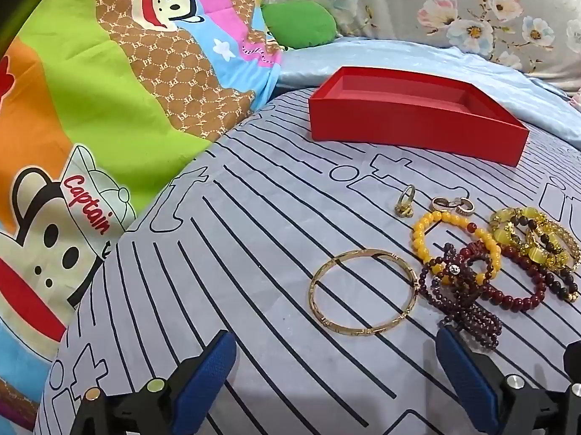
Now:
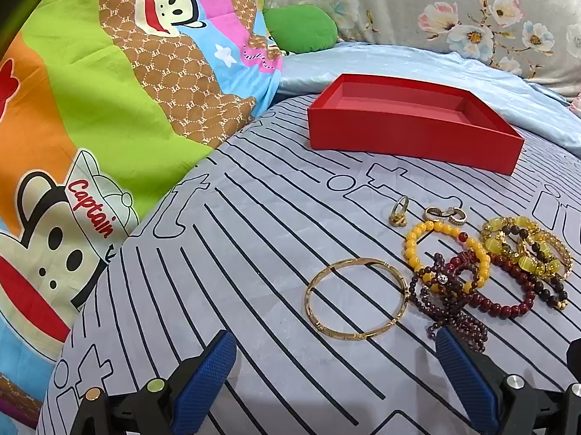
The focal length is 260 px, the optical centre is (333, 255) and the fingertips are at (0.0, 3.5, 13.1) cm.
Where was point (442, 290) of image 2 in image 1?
[453, 282]
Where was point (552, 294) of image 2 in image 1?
[563, 287]
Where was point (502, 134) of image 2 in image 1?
[508, 125]
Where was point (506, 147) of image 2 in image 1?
[511, 138]
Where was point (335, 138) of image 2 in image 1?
[337, 129]
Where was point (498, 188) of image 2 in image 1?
[504, 179]
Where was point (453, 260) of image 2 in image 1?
[463, 251]
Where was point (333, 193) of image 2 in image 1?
[336, 183]
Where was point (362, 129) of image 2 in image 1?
[365, 119]
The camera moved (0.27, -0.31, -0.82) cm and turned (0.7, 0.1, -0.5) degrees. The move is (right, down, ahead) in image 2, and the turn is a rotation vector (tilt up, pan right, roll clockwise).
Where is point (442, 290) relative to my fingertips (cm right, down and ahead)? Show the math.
Match in image 1: (453, 282)
Lens distortion: too large to triangulate
Depth ≈ 14.2 cm
Right of the camera ≈ 6.4 cm
Down from the camera ≈ 2.0 cm
From the fingertips = (right, down, depth) − fingertips = (6.4, 2.0, 14.2) − (0.0, 3.5, 13.1) = (6.4, -1.5, 1.1) cm
Between the fingers? no
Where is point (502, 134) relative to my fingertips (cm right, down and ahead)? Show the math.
Match in image 1: (508, 125)
Lens distortion: too large to triangulate
Depth ≈ 21.0 cm
Right of the camera ≈ 17.9 cm
Down from the camera ≈ -12.8 cm
From the fingertips = (right, down, depth) − fingertips = (17.9, -12.8, 21.0) − (0.0, 3.5, 13.1) = (17.9, -16.3, 7.9) cm
Between the fingers? no
